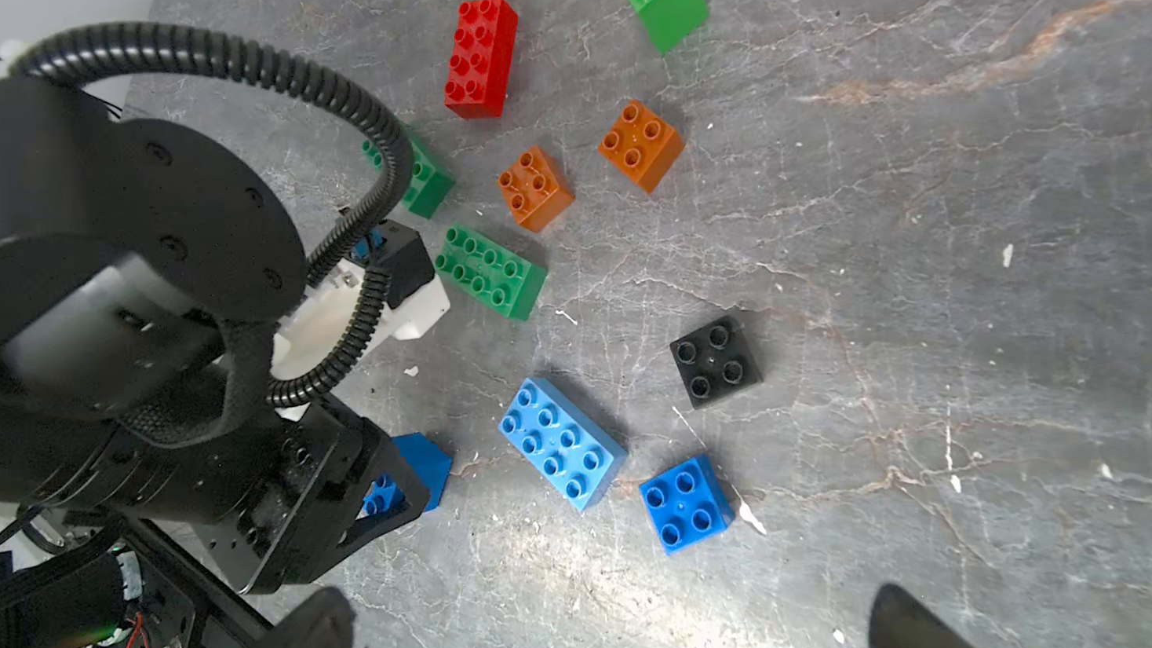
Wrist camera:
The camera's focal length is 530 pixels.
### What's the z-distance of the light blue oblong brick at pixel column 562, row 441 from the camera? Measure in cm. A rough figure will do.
It's roughly 27 cm from the lens.

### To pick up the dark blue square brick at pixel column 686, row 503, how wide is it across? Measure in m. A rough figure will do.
Roughly 0.04 m.

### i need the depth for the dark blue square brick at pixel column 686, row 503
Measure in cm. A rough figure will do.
Estimated at 24 cm.

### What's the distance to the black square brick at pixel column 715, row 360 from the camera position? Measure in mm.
The camera is 242 mm from the black square brick at pixel column 715, row 360.

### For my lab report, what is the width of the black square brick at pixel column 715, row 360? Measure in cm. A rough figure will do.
3 cm or so.

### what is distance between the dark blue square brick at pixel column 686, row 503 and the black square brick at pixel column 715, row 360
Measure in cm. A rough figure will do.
They're about 6 cm apart.

